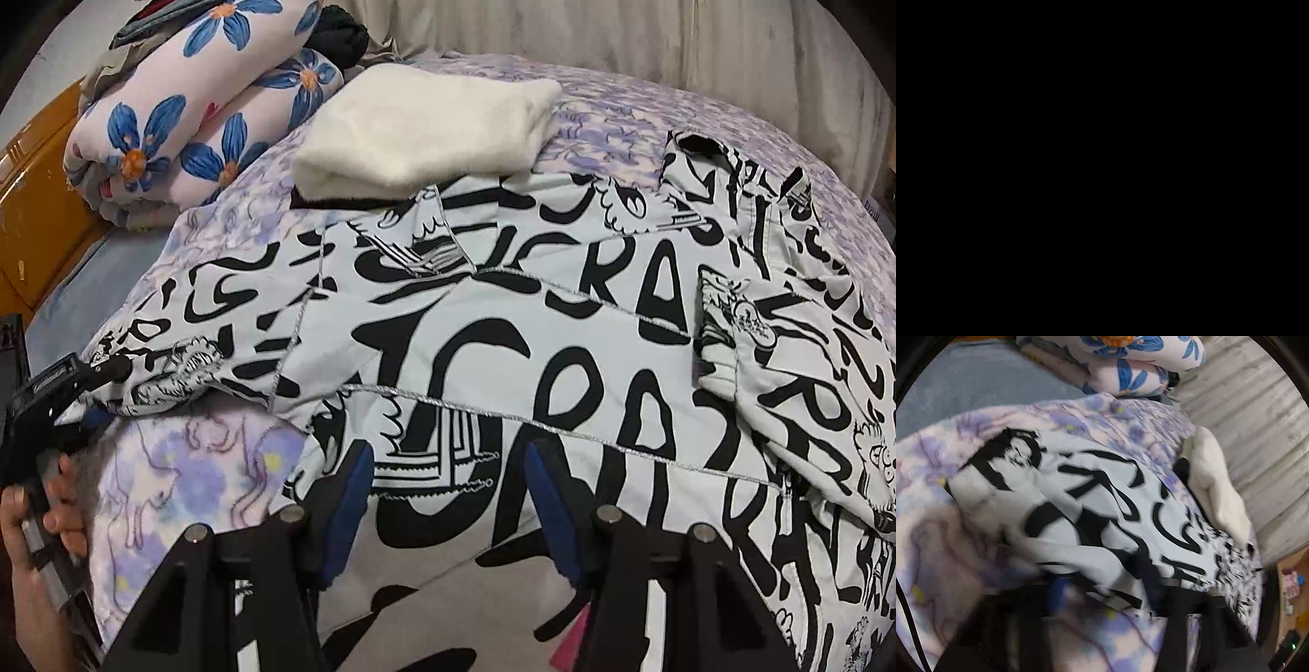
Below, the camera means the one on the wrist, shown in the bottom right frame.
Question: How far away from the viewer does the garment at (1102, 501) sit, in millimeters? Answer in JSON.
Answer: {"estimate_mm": 130}

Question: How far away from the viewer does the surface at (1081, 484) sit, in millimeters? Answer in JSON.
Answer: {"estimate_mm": 130}

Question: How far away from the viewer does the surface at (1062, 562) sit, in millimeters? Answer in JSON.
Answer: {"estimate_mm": 75}

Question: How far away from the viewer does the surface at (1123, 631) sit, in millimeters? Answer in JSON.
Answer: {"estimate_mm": 95}

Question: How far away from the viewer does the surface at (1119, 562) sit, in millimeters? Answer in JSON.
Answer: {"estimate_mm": 88}

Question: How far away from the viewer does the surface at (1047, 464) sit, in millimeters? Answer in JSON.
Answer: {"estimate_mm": 124}

